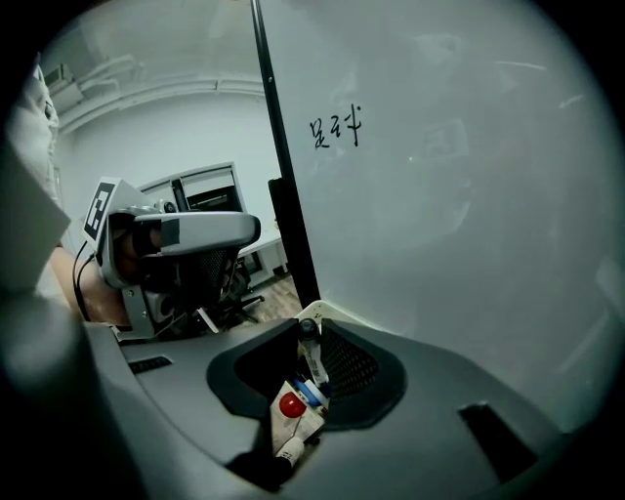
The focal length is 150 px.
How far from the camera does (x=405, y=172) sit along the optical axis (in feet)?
0.24

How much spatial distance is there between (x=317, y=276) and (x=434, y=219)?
144 millimetres

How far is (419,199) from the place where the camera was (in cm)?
7.6

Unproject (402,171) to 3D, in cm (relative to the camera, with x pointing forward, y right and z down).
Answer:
(7.6, 5.5, -4.7)

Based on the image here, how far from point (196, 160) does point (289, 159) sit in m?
2.17

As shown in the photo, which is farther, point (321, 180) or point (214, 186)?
point (214, 186)

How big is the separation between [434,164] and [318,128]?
90mm

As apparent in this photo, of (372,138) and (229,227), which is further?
(229,227)

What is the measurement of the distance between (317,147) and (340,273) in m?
0.12

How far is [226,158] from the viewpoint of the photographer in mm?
1632

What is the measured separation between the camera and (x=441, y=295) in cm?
8.4

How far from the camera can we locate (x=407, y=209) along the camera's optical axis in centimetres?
8.3

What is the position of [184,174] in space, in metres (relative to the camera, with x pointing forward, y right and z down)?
(1.384, -1.600, -0.929)

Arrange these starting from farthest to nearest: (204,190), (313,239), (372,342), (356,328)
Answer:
1. (204,190)
2. (313,239)
3. (356,328)
4. (372,342)

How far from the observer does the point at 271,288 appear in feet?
6.58

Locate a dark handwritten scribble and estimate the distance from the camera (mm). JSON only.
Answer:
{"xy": [334, 131], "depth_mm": 94}

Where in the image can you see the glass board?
[468,244]

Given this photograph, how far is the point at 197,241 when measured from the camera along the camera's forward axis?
3.69 inches

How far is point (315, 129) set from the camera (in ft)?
0.34
